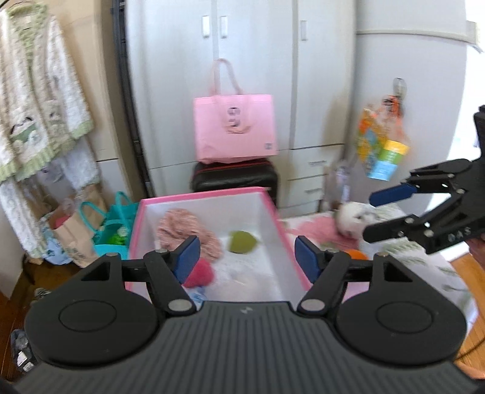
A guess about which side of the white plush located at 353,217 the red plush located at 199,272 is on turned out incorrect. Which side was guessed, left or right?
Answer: Right
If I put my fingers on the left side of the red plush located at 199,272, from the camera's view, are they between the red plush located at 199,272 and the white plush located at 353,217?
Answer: No
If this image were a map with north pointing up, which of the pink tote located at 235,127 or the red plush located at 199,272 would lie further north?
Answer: The pink tote
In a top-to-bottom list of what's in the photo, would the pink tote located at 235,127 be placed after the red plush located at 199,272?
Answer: No
